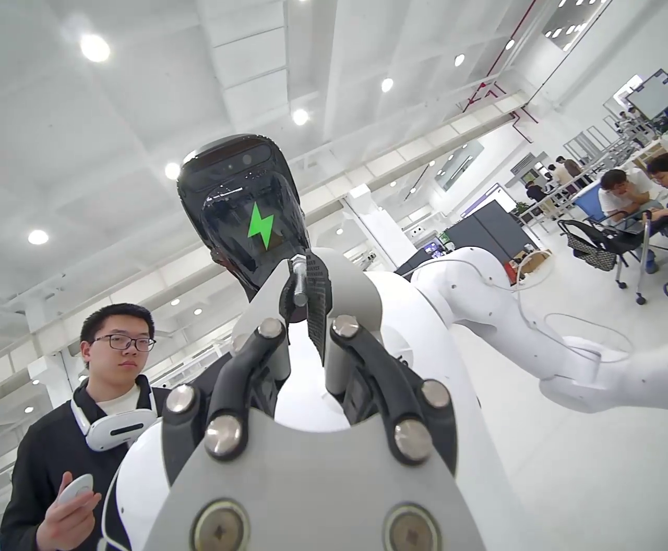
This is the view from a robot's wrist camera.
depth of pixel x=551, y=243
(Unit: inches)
141.3 inches

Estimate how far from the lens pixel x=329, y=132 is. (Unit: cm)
451.2 centimetres

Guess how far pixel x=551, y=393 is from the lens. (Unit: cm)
39.6 centimetres

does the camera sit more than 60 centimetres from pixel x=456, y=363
no

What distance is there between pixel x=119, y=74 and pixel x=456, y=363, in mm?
3830 millimetres

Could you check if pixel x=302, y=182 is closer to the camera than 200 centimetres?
no

